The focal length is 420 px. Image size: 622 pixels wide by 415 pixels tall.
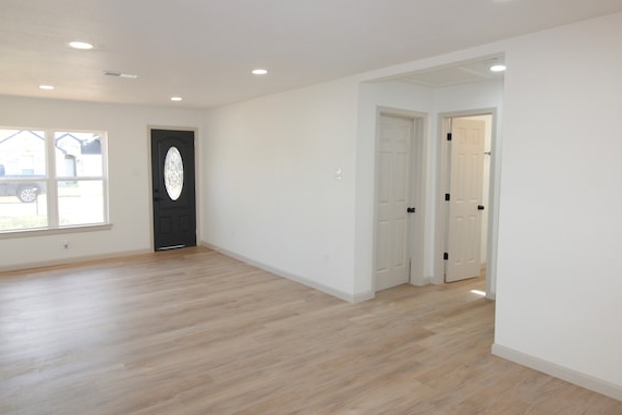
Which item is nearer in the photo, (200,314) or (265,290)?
(200,314)

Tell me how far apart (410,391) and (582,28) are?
271cm

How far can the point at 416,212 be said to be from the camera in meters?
5.39

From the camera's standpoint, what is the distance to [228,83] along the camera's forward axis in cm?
488

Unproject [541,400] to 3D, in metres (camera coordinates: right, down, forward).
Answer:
(1.52, 1.27, 2.83)

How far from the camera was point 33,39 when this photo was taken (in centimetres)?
313

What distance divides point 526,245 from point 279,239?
329cm

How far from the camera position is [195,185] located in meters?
7.73

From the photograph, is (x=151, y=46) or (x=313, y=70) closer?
(x=151, y=46)

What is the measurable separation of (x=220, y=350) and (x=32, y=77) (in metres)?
3.64

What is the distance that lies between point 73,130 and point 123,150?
774 millimetres

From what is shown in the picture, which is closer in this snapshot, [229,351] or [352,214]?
[229,351]

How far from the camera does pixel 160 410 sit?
2.65m

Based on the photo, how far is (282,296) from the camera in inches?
193

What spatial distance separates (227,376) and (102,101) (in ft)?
16.7

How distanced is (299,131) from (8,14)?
10.7 feet

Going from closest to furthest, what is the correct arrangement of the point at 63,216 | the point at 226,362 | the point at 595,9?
the point at 595,9, the point at 226,362, the point at 63,216

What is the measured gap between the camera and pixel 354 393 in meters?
2.88

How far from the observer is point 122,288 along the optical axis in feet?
17.0

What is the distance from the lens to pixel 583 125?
287 centimetres

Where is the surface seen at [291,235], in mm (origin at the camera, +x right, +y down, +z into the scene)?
(-261, 373, 5546)

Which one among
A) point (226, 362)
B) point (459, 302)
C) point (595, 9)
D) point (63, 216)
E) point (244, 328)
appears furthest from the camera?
point (63, 216)

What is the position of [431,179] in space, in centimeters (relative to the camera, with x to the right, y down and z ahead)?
(154, -36, 541)
